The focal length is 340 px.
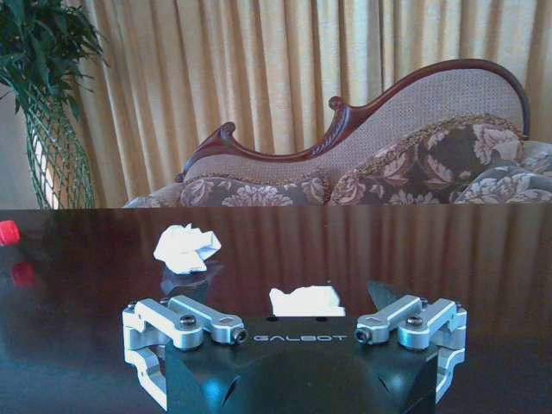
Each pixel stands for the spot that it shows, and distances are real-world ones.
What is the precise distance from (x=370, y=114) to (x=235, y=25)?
3.576 feet

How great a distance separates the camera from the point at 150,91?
7.583 feet

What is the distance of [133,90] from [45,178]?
840mm

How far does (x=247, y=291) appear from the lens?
311 mm

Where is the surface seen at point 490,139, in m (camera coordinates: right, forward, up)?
(0.782, 1.207, 0.251)

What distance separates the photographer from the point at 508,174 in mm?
934

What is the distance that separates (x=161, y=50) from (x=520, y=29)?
2.073 metres

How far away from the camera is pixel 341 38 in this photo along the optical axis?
191.8 cm

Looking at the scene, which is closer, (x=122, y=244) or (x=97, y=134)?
(x=122, y=244)

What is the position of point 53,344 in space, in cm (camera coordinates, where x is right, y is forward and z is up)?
(-17.3, 26.4, -10.7)

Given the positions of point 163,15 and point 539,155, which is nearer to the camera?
point 539,155

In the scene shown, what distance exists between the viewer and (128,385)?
0.219 meters

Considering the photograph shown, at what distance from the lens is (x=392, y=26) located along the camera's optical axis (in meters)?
1.871

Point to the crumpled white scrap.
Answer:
[186, 248]

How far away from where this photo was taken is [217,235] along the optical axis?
0.448 m

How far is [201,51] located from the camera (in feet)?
7.061

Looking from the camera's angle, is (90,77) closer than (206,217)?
No

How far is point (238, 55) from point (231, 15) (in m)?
0.228
